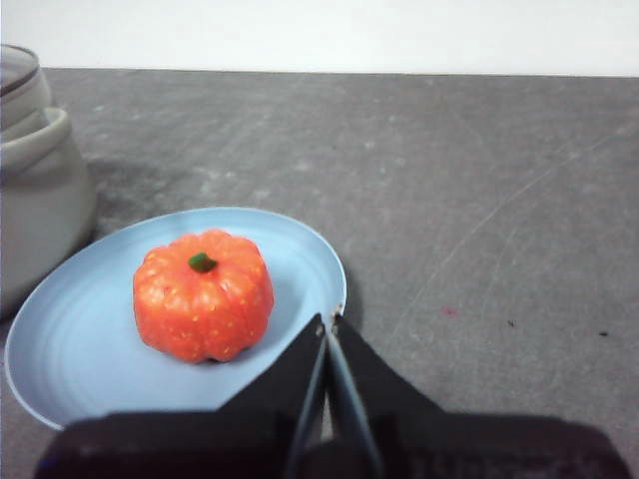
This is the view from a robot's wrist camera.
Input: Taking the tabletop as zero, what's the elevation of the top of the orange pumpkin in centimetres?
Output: 6.3cm
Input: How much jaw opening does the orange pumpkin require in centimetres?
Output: 7.4cm
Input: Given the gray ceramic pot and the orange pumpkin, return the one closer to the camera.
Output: the orange pumpkin
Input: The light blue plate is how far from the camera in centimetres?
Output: 27.4cm
